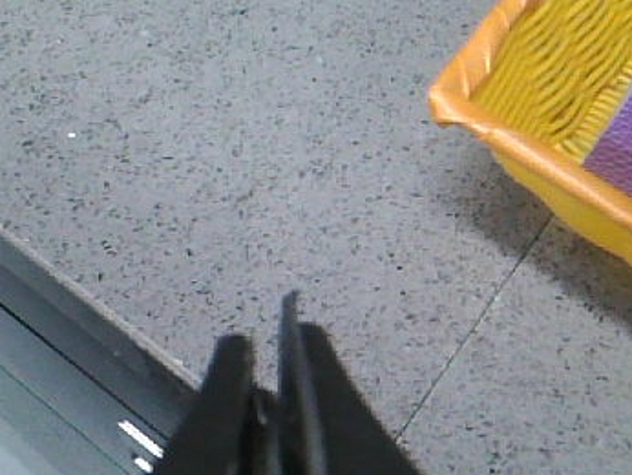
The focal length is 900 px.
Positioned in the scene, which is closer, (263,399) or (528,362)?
(263,399)

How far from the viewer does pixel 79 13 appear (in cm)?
40.3

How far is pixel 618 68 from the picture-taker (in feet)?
1.271

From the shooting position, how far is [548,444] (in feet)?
1.056

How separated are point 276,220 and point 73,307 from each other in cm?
8.6

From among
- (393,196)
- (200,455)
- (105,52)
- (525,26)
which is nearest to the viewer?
(200,455)

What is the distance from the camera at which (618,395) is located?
333 mm

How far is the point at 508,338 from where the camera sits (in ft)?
1.114

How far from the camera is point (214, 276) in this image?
343 millimetres

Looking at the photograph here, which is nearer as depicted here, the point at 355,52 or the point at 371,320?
the point at 371,320

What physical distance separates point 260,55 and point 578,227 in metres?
0.160

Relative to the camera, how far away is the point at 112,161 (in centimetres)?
36.5

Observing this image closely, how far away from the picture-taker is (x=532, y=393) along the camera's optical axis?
0.330 meters

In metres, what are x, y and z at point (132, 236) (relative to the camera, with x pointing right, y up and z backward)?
(-0.072, 0.000, -0.349)

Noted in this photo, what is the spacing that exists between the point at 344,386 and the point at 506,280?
0.263 m

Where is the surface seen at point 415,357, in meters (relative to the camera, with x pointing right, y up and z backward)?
(0.036, -0.043, -0.333)

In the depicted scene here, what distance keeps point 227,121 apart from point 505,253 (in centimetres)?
12.5

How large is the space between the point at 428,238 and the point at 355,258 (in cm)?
3.1

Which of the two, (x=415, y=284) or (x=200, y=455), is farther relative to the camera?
(x=415, y=284)

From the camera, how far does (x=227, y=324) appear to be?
33.4 cm

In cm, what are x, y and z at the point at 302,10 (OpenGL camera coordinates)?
(-0.6, 10.6, -41.3)

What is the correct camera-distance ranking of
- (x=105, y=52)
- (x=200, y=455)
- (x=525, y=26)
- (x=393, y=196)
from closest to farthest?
(x=200, y=455) < (x=525, y=26) < (x=393, y=196) < (x=105, y=52)

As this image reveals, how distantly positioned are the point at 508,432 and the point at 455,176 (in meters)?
0.105
